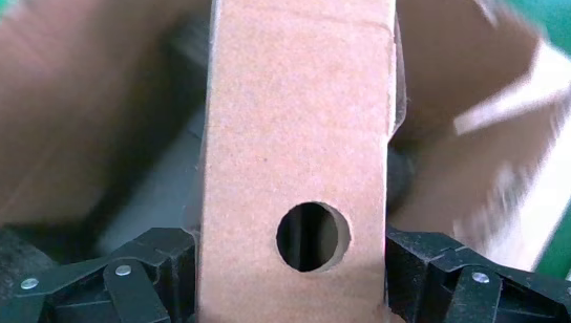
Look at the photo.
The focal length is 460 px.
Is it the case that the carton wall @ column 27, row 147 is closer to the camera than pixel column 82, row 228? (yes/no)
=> yes
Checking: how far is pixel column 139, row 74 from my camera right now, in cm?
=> ~44.2 cm
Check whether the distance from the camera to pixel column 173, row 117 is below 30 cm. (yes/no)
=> no
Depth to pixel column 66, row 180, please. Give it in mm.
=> ~448 mm
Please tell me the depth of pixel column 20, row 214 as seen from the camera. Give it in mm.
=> ~424 mm
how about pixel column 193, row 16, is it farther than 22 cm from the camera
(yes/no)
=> yes
